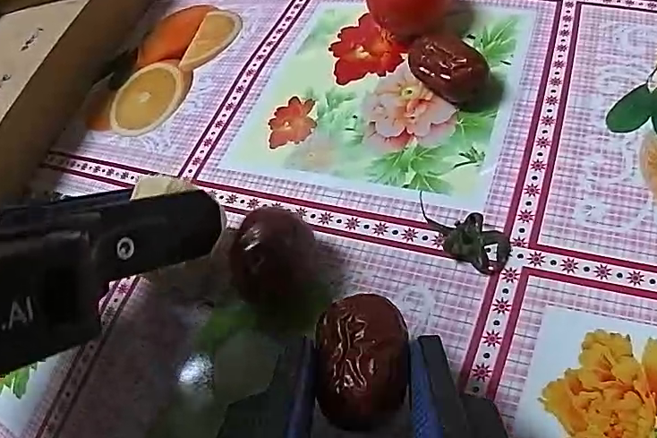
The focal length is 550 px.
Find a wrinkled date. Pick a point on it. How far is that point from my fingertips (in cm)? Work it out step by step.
Where the fingertips would meet: at (362, 362), depth: about 12.9 cm
Wrinkled date: at (360, 336), depth: about 11.7 cm
Forward = object depth - fingertip depth = 11.7 - 12.9 = -1.2 cm
Right of the fingertips: about -0.1 cm
Down from the fingertips: about -0.9 cm
Straight-line distance = sqrt(forward^2 + right^2 + down^2) = sqrt((-1.2)^2 + (-0.1)^2 + (-0.9)^2) = 1.5 cm
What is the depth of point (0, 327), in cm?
6.8
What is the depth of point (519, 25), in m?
0.200
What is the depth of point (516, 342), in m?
0.135
